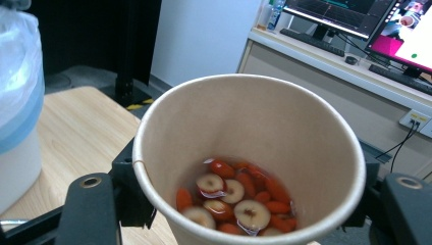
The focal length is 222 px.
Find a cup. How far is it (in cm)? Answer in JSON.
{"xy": [285, 128], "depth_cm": 11.1}
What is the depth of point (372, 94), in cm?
111.6
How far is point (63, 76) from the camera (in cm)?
160.4
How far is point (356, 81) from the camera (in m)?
1.117
